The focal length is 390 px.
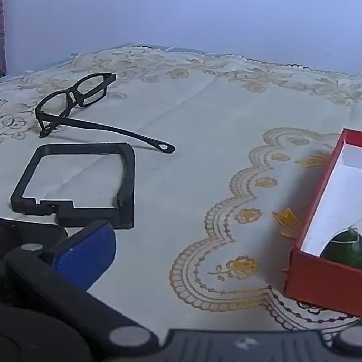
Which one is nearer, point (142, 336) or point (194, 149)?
point (142, 336)

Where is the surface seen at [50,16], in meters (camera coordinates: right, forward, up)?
(-0.405, 1.054, 0.470)

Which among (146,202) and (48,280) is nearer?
(48,280)

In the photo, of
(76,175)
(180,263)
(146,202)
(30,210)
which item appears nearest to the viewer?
(180,263)

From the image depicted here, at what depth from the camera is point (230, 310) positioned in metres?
0.196

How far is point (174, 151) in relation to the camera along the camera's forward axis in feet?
1.185

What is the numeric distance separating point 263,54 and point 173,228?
0.794 m

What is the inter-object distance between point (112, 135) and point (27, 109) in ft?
0.448

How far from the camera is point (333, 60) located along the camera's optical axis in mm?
898

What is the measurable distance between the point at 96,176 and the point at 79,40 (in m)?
0.874

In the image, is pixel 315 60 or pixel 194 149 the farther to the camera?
pixel 315 60

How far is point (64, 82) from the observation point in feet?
1.799

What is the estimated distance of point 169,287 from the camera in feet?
0.700

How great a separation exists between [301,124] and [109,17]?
30.52 inches

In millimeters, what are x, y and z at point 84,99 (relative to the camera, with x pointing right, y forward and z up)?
(-113, 435, 90)

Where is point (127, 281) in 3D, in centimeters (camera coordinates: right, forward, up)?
(-3.1, 21.7, -5.7)

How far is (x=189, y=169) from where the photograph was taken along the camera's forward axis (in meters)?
0.332

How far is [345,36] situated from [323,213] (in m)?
0.770

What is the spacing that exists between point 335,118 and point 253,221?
24.9 cm

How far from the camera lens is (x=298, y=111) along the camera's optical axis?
467 millimetres

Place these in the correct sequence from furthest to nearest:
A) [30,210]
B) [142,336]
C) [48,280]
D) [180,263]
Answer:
[30,210] → [180,263] → [48,280] → [142,336]

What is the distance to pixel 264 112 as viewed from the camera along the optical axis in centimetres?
46.0

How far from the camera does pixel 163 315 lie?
19.4cm
